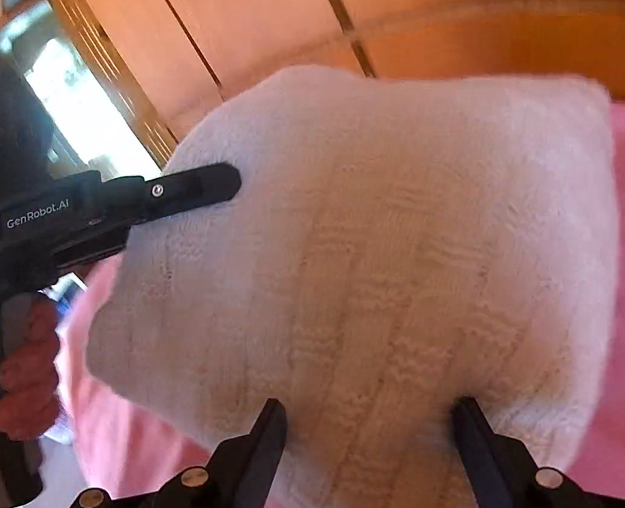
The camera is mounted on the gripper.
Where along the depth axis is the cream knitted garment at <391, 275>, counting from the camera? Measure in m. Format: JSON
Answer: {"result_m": 0.117}
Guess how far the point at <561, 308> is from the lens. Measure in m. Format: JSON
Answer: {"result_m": 0.102}
